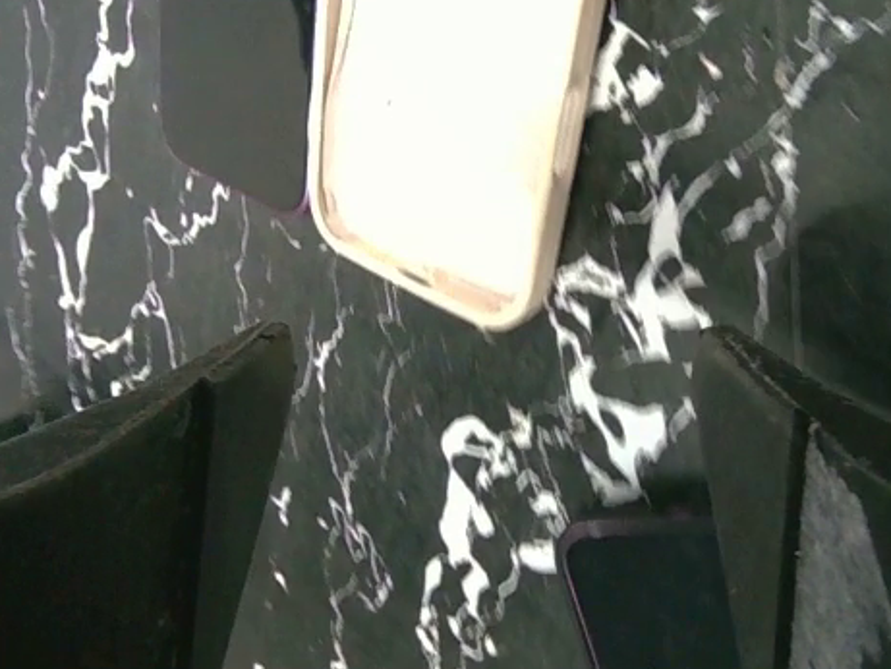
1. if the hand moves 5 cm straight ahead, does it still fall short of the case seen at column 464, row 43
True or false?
True
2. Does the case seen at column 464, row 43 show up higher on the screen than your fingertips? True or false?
True
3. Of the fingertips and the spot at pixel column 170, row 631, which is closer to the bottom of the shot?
The spot at pixel column 170, row 631
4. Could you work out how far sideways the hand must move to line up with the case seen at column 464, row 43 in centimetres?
Left: 0.7 cm
